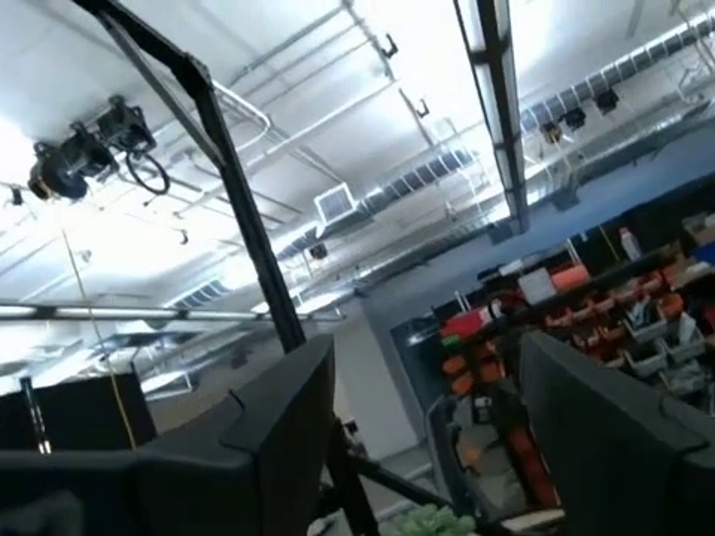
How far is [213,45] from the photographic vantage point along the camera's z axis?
7.556 feet

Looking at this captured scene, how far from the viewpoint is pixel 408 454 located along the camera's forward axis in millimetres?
4227

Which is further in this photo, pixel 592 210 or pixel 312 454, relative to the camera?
pixel 592 210

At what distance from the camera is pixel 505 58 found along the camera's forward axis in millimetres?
2661

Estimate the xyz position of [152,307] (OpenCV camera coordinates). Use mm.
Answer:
(-1730, 335, 4163)

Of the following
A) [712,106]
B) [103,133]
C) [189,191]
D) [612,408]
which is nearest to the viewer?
[612,408]

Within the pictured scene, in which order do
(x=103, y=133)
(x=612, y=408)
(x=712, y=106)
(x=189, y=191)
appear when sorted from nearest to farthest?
(x=612, y=408) < (x=103, y=133) < (x=189, y=191) < (x=712, y=106)

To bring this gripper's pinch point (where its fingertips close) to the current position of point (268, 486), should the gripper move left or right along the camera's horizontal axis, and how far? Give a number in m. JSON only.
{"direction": "left", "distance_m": 0.027}

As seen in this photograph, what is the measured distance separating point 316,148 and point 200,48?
108.4 cm

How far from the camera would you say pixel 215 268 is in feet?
13.683

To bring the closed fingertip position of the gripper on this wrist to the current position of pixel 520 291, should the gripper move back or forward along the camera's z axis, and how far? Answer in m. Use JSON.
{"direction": "forward", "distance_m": 2.373}

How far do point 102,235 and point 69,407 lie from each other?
1466 millimetres

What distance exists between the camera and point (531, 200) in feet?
14.622

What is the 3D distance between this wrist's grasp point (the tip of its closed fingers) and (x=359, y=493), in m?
0.730

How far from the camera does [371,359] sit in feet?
15.027

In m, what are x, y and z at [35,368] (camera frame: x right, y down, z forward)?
(-2.724, 0.851, 4.175)

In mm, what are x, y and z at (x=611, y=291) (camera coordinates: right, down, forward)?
(1189, 108, 2190)

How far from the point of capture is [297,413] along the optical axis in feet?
0.245

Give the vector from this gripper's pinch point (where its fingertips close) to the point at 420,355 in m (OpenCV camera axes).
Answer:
(0.578, 0.789, 4.346)

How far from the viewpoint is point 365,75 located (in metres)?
2.802

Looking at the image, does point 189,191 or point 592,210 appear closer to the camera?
point 189,191

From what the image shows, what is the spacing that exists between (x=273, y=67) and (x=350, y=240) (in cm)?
220.1

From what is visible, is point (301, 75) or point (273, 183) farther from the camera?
point (273, 183)

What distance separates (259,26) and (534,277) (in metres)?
1.829

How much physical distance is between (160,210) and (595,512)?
3.501 metres

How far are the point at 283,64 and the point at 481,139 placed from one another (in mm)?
1896

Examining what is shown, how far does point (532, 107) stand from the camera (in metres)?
3.743
